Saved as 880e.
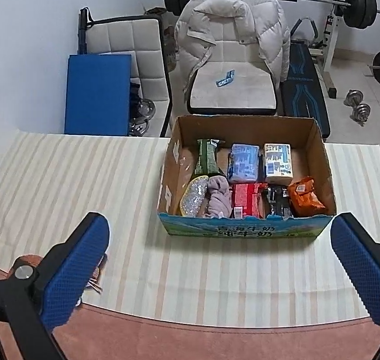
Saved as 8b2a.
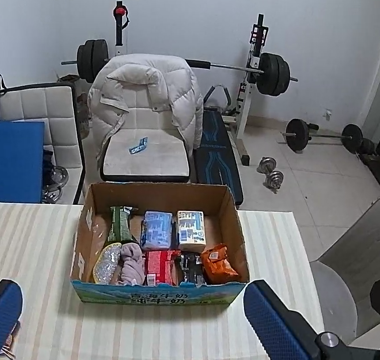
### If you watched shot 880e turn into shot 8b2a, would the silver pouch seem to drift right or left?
left

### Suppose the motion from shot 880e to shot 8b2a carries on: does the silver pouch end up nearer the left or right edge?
left

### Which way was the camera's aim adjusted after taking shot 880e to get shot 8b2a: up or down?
up

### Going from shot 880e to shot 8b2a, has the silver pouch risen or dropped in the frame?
dropped

